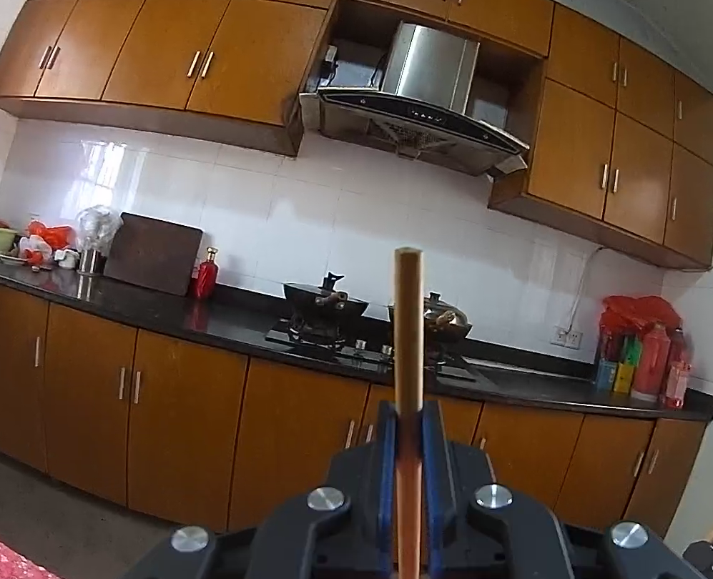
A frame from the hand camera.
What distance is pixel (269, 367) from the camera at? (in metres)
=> 1.30 meters
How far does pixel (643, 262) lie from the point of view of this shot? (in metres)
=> 1.99 meters
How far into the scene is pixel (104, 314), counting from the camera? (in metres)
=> 1.26 meters
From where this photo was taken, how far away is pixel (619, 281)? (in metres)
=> 1.98 meters
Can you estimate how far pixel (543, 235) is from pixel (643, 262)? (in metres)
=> 0.66 meters
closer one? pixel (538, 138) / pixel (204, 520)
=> pixel (204, 520)
